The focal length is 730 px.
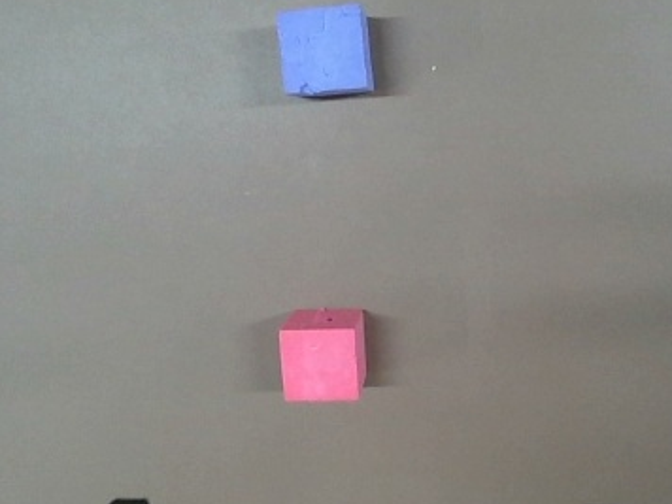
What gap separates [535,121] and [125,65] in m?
0.335

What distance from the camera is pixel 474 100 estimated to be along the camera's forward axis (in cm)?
58.4

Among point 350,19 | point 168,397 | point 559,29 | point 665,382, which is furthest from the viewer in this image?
point 168,397

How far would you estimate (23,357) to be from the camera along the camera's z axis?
678mm

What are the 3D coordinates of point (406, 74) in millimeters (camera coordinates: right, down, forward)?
(58, -142, 588)

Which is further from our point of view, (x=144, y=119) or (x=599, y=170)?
(x=144, y=119)

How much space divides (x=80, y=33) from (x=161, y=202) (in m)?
0.149

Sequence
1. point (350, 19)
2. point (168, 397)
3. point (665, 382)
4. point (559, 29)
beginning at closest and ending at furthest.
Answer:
point (350, 19) → point (559, 29) → point (665, 382) → point (168, 397)

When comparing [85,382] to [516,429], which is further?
[85,382]

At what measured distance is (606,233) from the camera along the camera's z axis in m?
0.587

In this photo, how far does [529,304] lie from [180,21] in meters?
0.367

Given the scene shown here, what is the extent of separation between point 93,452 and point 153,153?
0.279 metres

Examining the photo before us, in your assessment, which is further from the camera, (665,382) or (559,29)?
(665,382)

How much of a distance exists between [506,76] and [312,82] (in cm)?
15.8

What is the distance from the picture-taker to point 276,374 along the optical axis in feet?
2.130

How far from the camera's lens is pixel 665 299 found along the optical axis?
59.0 cm

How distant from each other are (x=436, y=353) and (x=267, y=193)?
19.8 cm

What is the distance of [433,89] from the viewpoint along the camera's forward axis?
587 millimetres

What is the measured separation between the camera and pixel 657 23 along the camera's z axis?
55.3 centimetres

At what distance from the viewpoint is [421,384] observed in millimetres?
632

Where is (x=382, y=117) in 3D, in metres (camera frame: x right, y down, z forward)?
(0.038, -0.109, 0.597)

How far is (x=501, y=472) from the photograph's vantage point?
63.7cm

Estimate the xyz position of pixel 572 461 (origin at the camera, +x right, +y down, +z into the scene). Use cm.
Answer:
(21.0, 18.6, 62.6)
